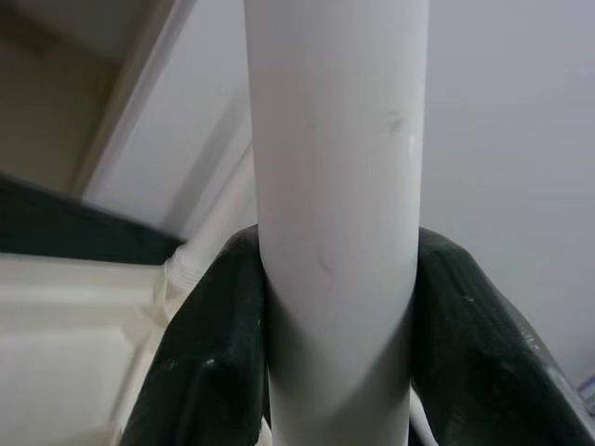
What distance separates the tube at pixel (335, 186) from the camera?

About 61 millimetres

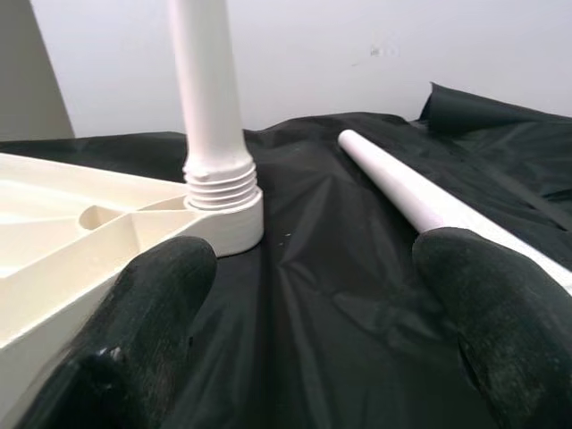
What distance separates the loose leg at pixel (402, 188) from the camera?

About 237 millimetres

